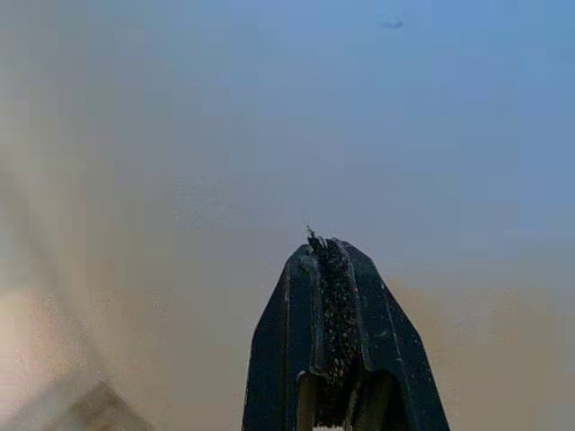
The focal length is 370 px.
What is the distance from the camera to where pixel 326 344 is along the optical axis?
0.072 metres

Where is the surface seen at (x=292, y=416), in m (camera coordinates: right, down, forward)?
(0.001, 0.035, 0.062)

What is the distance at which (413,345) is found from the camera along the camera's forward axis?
0.070 meters

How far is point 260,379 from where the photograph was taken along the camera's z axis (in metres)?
0.067

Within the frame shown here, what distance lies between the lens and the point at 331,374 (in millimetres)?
70

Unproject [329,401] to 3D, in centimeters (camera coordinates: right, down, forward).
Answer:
(0.8, 3.7, 7.1)

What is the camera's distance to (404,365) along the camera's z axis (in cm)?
6.7

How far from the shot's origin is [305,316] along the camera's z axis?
0.250 feet

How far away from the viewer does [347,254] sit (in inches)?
3.53

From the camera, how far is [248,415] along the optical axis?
0.201 ft

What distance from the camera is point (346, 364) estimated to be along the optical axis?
0.070 m

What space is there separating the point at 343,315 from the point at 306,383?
1.6cm

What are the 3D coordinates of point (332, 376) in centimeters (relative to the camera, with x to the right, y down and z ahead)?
(0.9, 3.2, 7.0)
